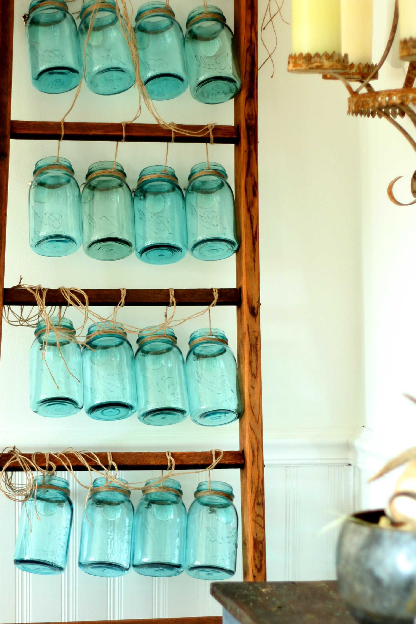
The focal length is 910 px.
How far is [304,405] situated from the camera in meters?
2.14

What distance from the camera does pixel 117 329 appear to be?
1.82 meters

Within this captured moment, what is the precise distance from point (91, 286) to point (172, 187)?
33 cm

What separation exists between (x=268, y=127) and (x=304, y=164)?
0.12 m

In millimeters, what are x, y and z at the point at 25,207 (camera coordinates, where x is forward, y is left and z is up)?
(2050, 413, 236)

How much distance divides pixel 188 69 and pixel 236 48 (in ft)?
0.39

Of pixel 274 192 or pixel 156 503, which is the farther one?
pixel 274 192

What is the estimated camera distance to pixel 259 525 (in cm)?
184

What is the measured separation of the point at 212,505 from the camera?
1795 mm

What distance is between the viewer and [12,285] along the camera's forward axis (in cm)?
205

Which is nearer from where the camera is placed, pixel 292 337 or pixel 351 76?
pixel 351 76

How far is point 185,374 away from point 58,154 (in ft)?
1.92

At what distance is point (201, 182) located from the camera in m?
1.91

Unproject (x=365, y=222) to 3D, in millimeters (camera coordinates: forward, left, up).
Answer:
(2138, -364, 207)

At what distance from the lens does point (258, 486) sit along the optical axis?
6.02ft

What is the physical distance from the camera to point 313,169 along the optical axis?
7.08 ft

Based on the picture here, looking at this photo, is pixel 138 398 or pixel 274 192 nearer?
pixel 138 398

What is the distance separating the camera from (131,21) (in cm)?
205

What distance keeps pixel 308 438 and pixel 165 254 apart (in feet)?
1.90

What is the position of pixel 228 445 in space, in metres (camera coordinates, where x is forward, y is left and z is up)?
(2.08, -0.05, -0.31)

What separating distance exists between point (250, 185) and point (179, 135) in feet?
0.61
